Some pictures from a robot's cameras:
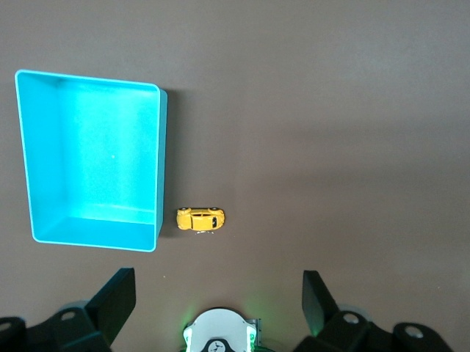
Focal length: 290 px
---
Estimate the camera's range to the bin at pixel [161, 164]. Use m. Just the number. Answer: 0.570
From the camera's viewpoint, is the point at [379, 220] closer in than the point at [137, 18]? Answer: No.
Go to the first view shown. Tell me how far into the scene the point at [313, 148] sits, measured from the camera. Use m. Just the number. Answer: 0.614
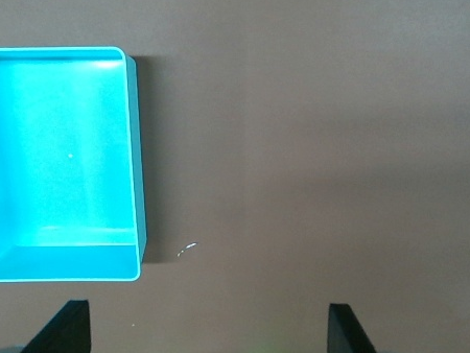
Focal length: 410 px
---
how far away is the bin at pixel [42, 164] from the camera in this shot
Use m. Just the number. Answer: 0.634
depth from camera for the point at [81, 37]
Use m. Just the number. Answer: 0.588
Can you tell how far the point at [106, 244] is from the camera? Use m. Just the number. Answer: 0.671
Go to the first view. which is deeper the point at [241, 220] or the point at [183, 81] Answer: point at [241, 220]
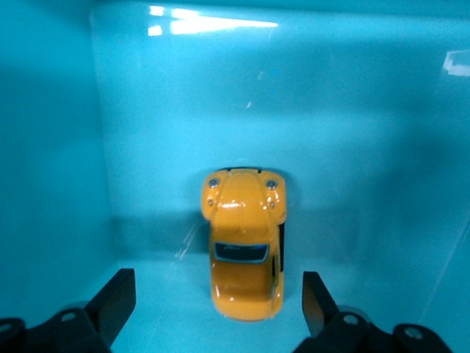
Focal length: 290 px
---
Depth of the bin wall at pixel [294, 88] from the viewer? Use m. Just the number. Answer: 0.149
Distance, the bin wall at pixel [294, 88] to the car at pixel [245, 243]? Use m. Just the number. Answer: 0.087
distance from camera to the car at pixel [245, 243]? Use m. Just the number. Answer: 0.155
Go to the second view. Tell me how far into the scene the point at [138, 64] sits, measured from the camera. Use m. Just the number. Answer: 0.600
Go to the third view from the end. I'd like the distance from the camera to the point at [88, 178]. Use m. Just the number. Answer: 0.622
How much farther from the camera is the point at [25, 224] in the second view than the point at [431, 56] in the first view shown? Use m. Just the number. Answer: 0.092
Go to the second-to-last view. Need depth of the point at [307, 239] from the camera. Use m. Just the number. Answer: 0.677
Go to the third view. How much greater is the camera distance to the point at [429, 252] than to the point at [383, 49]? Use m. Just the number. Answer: 0.038
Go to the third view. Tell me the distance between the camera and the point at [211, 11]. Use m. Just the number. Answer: 0.140
